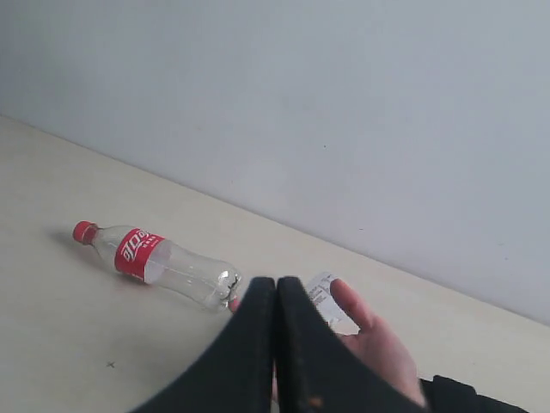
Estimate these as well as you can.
Looking through the camera, pixel (274,238) is about 72.7 cm away.
The distance from the camera to pixel (296,194) minus the distance to pixel (396,309) comes out to 12.7 cm.
The vector from pixel (274,238) to pixel (296,194) has a length of 8.6 cm.
In camera coordinates, pixel (422,166) has a depth of 62.6 cm.
